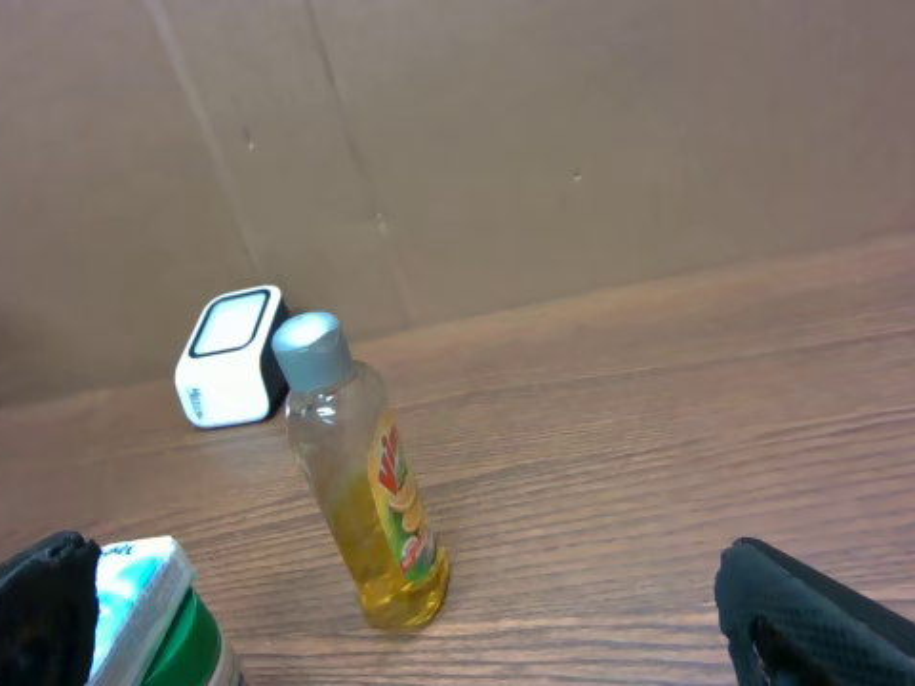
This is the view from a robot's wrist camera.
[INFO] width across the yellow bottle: 4.8 centimetres
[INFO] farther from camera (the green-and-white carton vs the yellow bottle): the yellow bottle
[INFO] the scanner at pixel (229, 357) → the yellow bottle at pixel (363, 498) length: 30.6 centimetres
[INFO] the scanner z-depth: 55.1 centimetres
